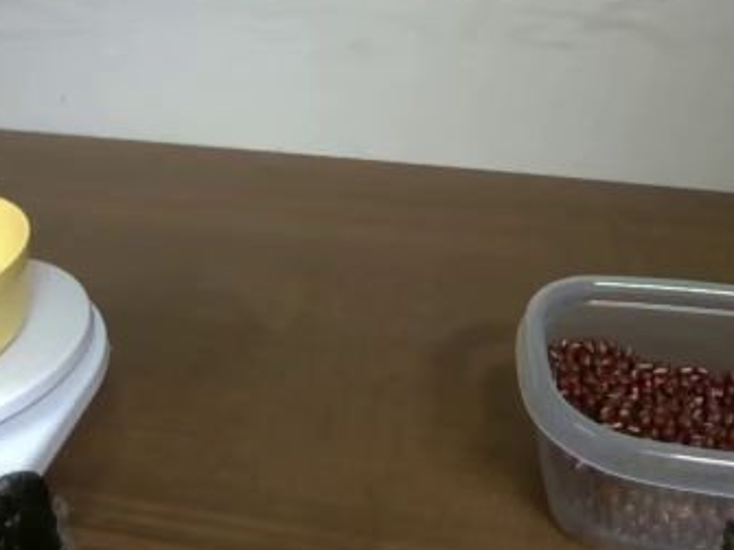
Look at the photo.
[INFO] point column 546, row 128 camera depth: 23 in
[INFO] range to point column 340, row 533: 12 in
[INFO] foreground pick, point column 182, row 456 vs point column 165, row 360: point column 182, row 456
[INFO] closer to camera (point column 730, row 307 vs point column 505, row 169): point column 730, row 307
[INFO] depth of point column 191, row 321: 17 in
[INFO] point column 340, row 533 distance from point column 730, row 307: 8 in
